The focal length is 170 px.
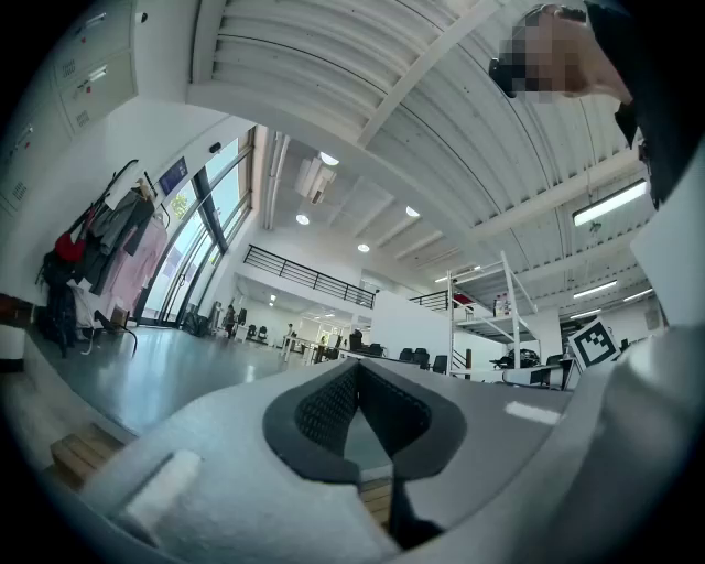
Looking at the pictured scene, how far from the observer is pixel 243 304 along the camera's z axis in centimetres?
595.1

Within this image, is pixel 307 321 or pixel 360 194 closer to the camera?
pixel 360 194

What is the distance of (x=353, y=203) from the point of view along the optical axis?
19.652 feet

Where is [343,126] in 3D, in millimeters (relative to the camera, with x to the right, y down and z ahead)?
(-115, -1442, 1264)

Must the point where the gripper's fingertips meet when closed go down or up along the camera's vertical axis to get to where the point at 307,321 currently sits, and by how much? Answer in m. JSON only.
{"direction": "down", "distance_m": 1.741}

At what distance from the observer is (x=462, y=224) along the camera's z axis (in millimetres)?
1972

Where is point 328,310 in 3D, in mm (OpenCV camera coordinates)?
(-1127, 1407, 6979)

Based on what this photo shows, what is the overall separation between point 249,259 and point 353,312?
4.765 m

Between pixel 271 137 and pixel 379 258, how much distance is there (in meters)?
6.579

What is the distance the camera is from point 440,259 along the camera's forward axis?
7.182 m

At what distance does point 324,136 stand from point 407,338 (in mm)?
6610

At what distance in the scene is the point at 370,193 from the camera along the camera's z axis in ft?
17.764

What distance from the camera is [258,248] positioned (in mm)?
6050

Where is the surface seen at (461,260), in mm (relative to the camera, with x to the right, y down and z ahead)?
(4773, -754, 6782)

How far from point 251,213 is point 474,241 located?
6.653 meters

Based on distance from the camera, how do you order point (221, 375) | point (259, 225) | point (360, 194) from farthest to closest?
point (259, 225) → point (360, 194) → point (221, 375)

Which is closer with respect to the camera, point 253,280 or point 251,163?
point 251,163

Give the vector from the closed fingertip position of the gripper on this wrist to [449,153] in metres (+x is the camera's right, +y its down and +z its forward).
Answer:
(0.965, -1.326, 1.234)

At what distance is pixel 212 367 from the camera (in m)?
1.923

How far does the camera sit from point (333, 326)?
686.8cm

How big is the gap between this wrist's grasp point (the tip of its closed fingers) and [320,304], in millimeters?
6824

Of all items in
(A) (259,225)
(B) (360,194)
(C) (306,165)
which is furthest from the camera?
(A) (259,225)

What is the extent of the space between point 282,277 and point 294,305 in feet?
4.123

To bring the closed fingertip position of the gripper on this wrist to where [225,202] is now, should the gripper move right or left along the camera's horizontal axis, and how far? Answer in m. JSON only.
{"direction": "left", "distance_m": 3.355}

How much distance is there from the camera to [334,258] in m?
7.365

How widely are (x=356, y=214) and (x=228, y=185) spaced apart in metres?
4.548
